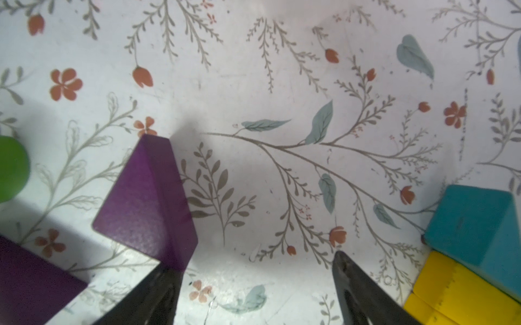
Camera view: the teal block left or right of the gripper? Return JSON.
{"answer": "right"}
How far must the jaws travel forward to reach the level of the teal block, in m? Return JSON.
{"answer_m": 0.013}
